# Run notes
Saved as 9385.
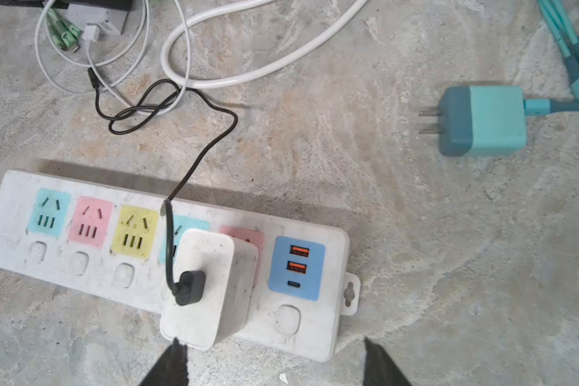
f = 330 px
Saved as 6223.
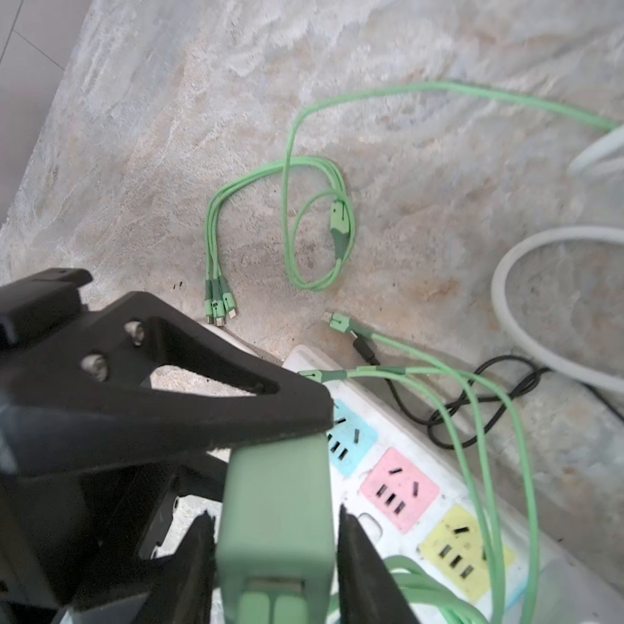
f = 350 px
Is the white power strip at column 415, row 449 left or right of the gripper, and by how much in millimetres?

right by 84

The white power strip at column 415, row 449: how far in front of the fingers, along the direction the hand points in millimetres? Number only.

92

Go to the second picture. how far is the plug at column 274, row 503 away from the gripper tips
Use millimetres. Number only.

24

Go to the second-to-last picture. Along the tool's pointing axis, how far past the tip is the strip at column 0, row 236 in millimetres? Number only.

167

